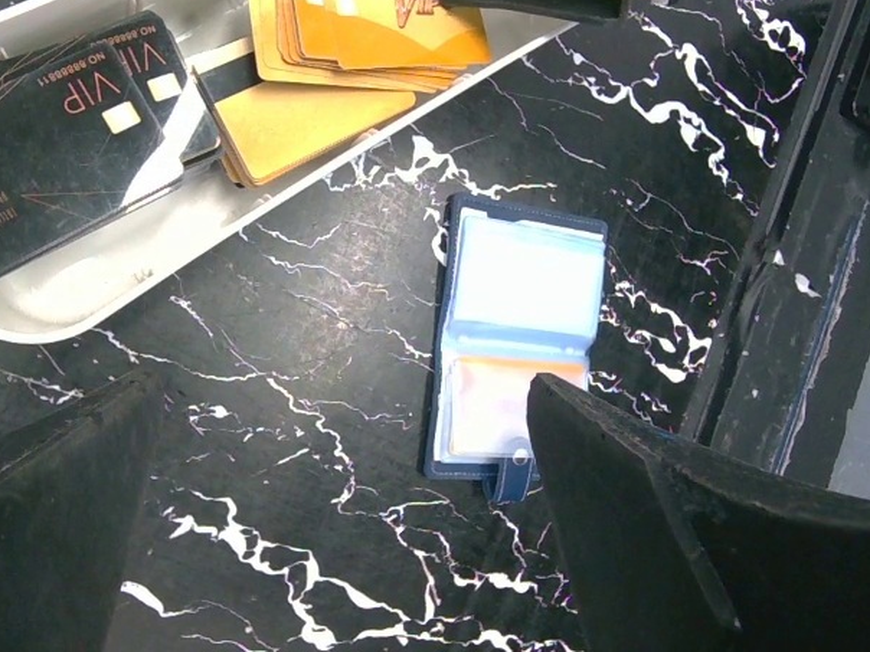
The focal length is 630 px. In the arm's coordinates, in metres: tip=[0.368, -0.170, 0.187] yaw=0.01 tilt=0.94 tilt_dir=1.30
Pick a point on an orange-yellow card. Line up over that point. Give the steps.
Orange-yellow card: at (395, 29)
Going straight down, the gripper lands at: (226, 351)
Error right in the image ≈ 0.060 m
Error up in the image ≈ 0.139 m
Image right, in the arm's axes = (cos(yaw), sin(yaw)) = (cos(0.01), sin(0.01)) = (1.000, 0.010)
Image up, in the arm's axes = (-sin(yaw), cos(yaw)) = (-0.010, 1.000)
Move = error right · image right + error up · image up = 0.060 · (1.000, 0.010) + 0.139 · (-0.010, 1.000) = (0.059, 0.140) m
Goal = tip + move = (0.368, -0.170) + (0.059, 0.140) = (0.427, -0.030) m
Length of the move = √(0.059² + 0.140²) = 0.152 m
Lined up before moving (within 0.02 m)? 0.152 ≥ 0.02, so no
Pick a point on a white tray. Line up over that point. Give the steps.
White tray: at (64, 292)
Going straight down, the gripper lands at: (226, 351)
Error right in the image ≈ -0.073 m
Error up in the image ≈ 0.027 m
Image right, in the arm's axes = (cos(yaw), sin(yaw)) = (cos(0.01), sin(0.01)) = (1.000, 0.010)
Image up, in the arm's axes = (-sin(yaw), cos(yaw)) = (-0.010, 1.000)
Move = error right · image right + error up · image up = -0.073 · (1.000, 0.010) + 0.027 · (-0.010, 1.000) = (-0.073, 0.026) m
Goal = tip + move = (0.368, -0.170) + (-0.073, 0.026) = (0.295, -0.144) m
Length of the move = √((-0.073)² + 0.026²) = 0.077 m
Lined up before moving (within 0.02 m)? 0.077 ≥ 0.02, so no
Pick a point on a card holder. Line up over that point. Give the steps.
Card holder: at (526, 252)
Going straight down, the gripper lands at: (226, 351)
Error right in the image ≈ 0.165 m
Error up in the image ≈ 0.053 m
Image right, in the arm's axes = (cos(yaw), sin(yaw)) = (cos(0.01), sin(0.01)) = (1.000, 0.010)
Image up, in the arm's axes = (-sin(yaw), cos(yaw)) = (-0.010, 1.000)
Move = error right · image right + error up · image up = 0.165 · (1.000, 0.010) + 0.053 · (-0.010, 1.000) = (0.164, 0.055) m
Goal = tip + move = (0.368, -0.170) + (0.164, 0.055) = (0.532, -0.115) m
Length of the move = √(0.164² + 0.055²) = 0.173 m
Lined up before moving (within 0.02 m)? 0.173 ≥ 0.02, so no
